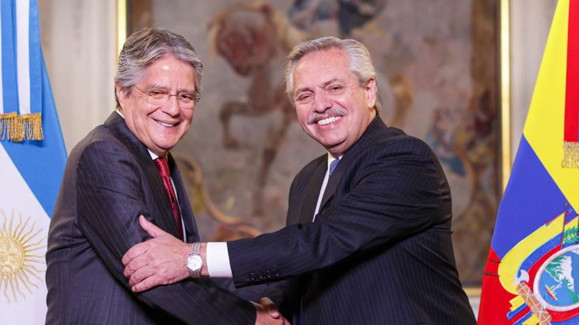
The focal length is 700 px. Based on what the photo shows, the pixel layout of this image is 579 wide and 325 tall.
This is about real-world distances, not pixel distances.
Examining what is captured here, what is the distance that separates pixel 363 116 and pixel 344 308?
2.59ft

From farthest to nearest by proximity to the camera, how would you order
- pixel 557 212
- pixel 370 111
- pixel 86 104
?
pixel 86 104, pixel 557 212, pixel 370 111

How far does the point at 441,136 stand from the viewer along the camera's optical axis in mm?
6326

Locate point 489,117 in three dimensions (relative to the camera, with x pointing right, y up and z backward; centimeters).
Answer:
(178, 40, -631)

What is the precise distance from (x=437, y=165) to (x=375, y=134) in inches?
11.2

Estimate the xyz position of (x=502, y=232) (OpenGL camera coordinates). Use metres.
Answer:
(1.05, -0.34, -3.49)

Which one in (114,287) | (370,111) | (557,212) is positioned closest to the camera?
(114,287)

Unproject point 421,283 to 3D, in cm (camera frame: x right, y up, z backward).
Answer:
(48, -44, -255)

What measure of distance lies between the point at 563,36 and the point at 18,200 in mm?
2862

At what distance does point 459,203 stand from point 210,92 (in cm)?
245

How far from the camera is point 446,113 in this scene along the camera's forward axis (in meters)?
6.31

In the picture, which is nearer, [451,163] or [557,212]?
[557,212]

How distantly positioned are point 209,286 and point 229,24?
4.08 meters

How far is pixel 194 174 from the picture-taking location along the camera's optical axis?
20.4 ft

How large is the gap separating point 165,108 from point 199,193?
3.64 meters

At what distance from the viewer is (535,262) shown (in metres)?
3.40

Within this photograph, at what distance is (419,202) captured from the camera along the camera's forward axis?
101 inches

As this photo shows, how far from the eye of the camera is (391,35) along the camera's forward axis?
632 centimetres

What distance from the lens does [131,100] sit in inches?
106

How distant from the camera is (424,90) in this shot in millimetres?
6322

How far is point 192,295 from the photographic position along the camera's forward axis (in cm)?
243

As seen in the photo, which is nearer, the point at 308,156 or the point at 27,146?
the point at 27,146
